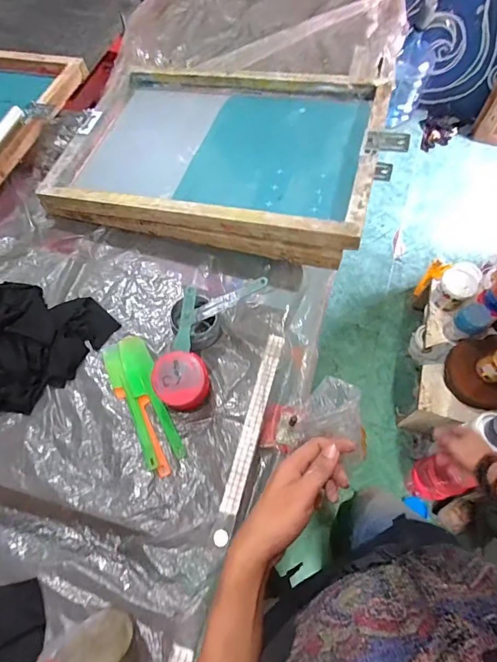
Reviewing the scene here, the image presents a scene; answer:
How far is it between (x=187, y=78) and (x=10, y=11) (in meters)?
0.857

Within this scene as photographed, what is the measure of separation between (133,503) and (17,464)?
210 mm

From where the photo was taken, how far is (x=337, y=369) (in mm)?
1664

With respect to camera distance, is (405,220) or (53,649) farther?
(405,220)

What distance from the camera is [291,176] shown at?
2.763 feet

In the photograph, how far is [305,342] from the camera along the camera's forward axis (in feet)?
2.474

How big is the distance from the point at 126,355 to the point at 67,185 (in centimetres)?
41.3

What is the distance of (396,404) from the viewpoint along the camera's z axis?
5.365 ft

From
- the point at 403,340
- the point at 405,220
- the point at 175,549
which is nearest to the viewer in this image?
the point at 175,549

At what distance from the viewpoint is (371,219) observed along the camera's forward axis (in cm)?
216.9

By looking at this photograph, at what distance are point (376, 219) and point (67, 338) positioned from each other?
1856mm

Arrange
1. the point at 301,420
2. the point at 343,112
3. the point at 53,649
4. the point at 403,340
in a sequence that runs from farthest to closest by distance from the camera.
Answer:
the point at 403,340
the point at 343,112
the point at 301,420
the point at 53,649

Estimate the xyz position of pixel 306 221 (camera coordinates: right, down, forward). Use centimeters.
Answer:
(10.4, -19.5, 71.2)

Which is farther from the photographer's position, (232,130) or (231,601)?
(232,130)

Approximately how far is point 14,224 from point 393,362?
146.7 cm

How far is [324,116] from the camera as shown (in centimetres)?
93.1

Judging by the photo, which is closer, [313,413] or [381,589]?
[381,589]

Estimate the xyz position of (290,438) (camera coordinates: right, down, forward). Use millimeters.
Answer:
(75, 192, 713)

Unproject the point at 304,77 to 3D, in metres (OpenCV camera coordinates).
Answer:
(0.131, -0.599, 0.943)

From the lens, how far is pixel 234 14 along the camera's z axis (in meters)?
1.322

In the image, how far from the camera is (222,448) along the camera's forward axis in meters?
0.677

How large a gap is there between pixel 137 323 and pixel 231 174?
384 millimetres

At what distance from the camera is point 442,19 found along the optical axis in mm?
2154
